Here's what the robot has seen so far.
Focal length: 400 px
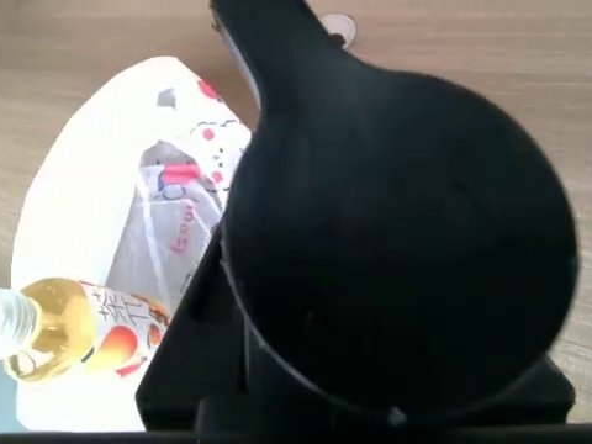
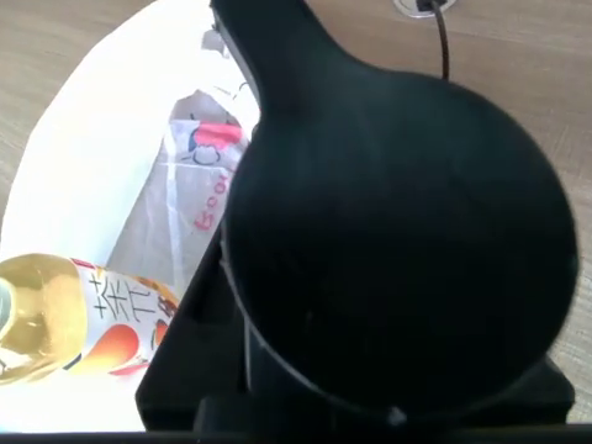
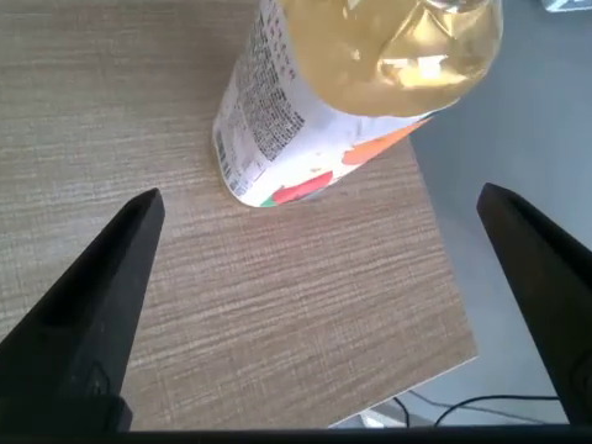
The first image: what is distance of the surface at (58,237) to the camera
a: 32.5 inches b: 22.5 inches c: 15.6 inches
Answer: c
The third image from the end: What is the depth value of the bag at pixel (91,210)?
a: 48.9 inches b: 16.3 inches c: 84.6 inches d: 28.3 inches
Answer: b
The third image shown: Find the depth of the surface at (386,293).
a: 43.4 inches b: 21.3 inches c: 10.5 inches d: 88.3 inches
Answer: c
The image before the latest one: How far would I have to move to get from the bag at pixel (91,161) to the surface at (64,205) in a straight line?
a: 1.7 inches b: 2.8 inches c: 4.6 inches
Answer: a
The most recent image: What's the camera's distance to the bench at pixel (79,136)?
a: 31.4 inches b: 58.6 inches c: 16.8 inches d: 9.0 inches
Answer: d
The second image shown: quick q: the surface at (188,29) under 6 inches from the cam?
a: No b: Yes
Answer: a
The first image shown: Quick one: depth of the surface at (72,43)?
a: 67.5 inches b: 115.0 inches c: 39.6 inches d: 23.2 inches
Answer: d
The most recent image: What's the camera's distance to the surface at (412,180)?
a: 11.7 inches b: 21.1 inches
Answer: a
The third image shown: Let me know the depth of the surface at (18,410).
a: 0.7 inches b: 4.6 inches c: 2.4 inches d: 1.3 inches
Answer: c
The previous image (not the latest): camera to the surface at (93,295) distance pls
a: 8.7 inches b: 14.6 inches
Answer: a
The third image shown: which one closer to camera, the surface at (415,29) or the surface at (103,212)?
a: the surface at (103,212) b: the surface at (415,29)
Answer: b
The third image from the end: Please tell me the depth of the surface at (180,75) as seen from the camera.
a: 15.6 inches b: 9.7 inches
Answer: a
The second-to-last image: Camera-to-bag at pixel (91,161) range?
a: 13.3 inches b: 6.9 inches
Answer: a
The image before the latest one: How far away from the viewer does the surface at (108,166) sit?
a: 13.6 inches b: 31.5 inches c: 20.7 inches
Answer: a
